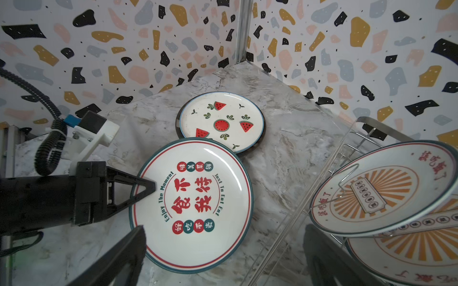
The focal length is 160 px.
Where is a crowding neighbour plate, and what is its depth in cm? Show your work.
Location: (218, 116)
Endpoints: (181, 108), (265, 131)
Size in pixels = sqrt((265 - 181)^2 + (131 - 108)^2) = 87 px
True size: about 21.7 cm
Distance from the camera = focal length * true size / size in pixels = 160 * 21.7 / 87 = 39.9 cm
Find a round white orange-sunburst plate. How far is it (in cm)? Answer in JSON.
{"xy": [412, 258], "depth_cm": 18.2}
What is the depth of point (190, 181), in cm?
29.9
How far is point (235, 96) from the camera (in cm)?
46.2
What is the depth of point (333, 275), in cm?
7.0
